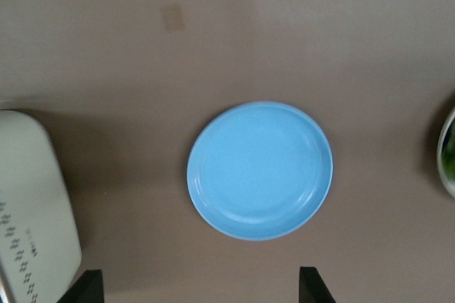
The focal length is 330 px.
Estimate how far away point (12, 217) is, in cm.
31.3
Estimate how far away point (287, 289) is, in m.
0.537
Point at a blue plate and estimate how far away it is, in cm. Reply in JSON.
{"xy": [260, 161], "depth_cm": 45.8}
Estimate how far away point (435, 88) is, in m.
0.456
